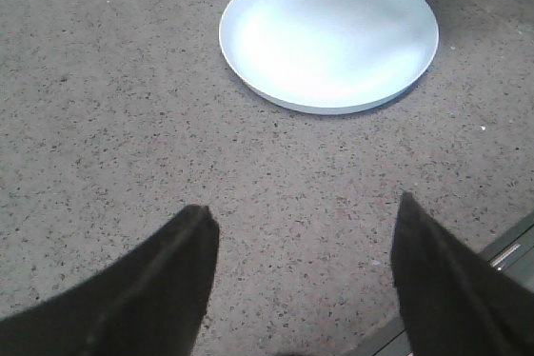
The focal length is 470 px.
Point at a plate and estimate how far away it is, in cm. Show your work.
Position in the image: (325, 38)
Opposite edges: (219, 38), (437, 38)
Size in the image = 437 - 219 = 218 px
Actual size ~ 17.9 cm
Distance from the camera = focal length * actual size / size in the image = 470 * 17.9 / 218 = 38.6 cm
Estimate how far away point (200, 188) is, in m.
0.32
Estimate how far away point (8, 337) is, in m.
0.06
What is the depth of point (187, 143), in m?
0.34
